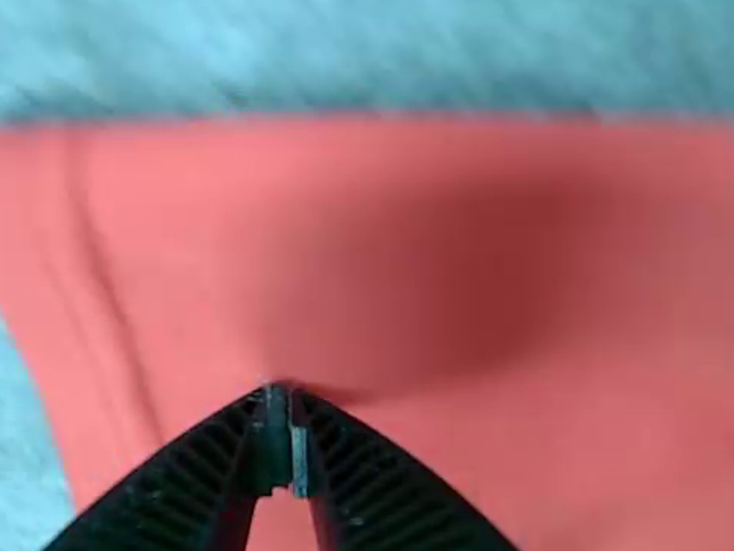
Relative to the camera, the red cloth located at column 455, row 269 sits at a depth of 12 cm.
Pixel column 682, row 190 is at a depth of 12 cm.
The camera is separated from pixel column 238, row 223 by 12 cm.
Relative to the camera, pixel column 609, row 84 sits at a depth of 11 cm.
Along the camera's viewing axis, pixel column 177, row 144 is 11 cm out.
